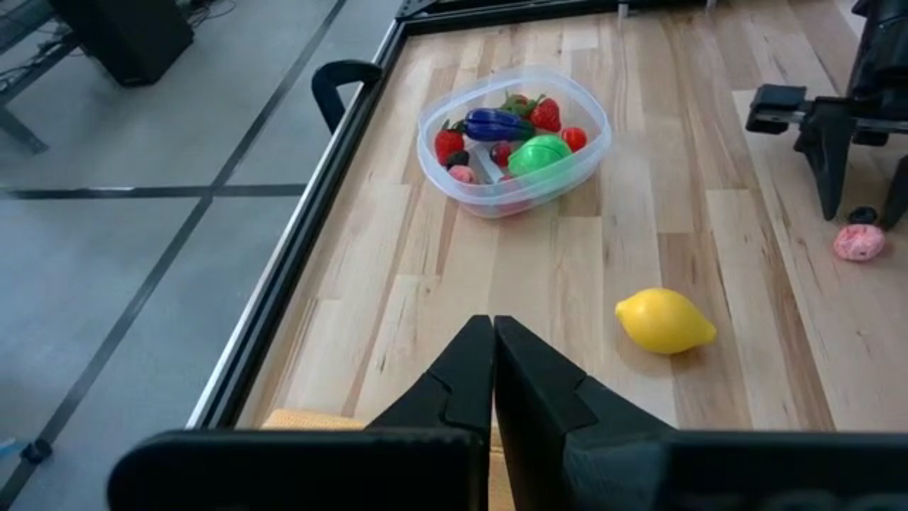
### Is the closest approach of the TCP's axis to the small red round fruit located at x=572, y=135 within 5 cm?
no

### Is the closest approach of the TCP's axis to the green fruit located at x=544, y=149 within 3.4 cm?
no

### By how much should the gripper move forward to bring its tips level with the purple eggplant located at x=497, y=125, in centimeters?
38.5 cm

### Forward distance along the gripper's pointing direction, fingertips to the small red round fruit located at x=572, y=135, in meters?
0.359 m

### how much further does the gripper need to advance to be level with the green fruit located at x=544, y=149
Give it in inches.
12.7 in

